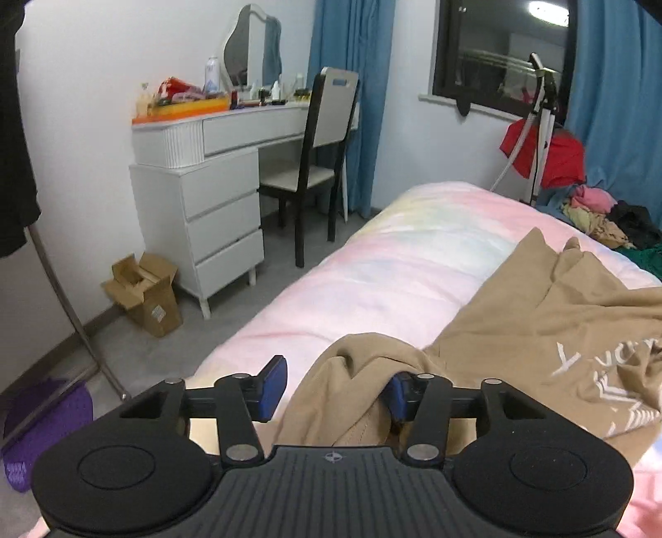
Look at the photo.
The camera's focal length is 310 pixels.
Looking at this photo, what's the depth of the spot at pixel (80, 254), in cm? 94.4 cm from the camera.
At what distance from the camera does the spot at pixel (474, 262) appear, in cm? I'd estimate 40.5 cm.
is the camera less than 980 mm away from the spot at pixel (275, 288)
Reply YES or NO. NO.
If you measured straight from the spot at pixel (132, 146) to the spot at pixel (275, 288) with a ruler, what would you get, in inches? 36.4 in
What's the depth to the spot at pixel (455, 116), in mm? Estimated at 1473 mm.
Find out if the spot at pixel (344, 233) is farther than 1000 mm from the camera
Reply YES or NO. YES.
